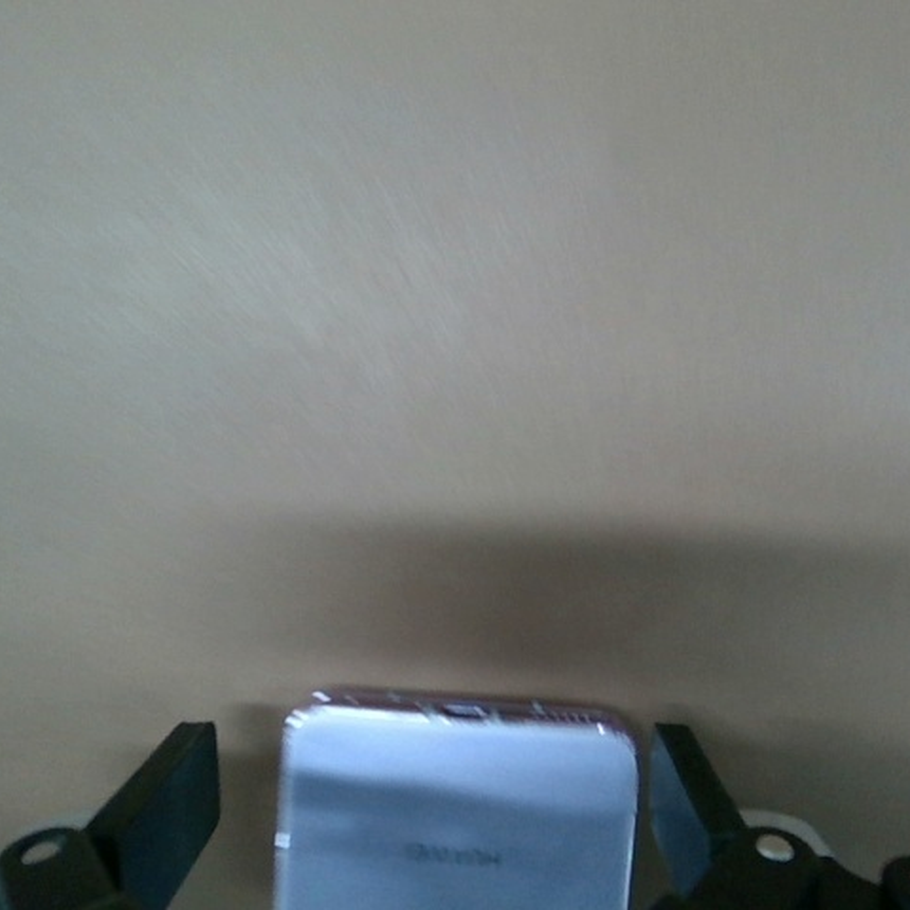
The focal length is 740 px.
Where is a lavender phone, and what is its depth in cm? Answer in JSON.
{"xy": [419, 800], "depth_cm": 14.8}
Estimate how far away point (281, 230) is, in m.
0.158
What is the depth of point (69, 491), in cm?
16.1
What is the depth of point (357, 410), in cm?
15.9
